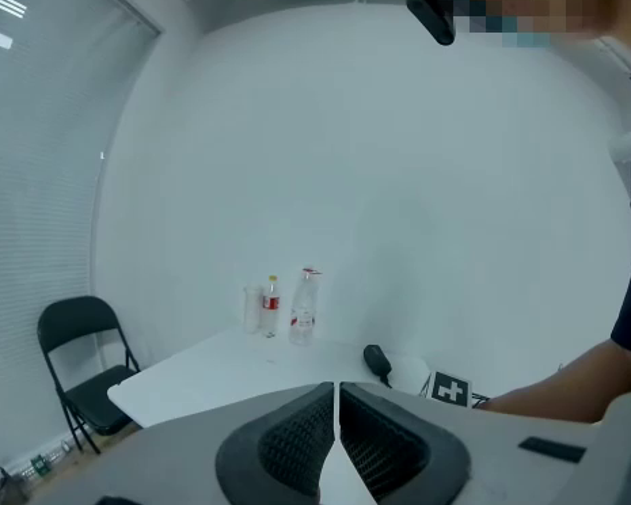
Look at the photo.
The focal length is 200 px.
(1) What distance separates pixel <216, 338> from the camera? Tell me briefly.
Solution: The camera is 27.2 inches from pixel <216, 338>.
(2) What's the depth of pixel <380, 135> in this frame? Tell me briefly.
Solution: About 29.6 inches.
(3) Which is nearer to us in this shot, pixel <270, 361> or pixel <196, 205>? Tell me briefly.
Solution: Closer: pixel <270, 361>
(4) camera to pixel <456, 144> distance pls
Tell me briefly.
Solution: Approximately 26.6 inches.
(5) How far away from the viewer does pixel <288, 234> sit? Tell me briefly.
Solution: Estimated at 32.1 inches.
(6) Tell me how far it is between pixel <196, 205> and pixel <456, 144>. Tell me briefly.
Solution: Looks like 46.1 inches.
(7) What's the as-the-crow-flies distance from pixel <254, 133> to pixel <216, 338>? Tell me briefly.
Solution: Just about 34.9 inches.
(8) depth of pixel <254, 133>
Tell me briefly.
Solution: 34.8 inches, roughly.
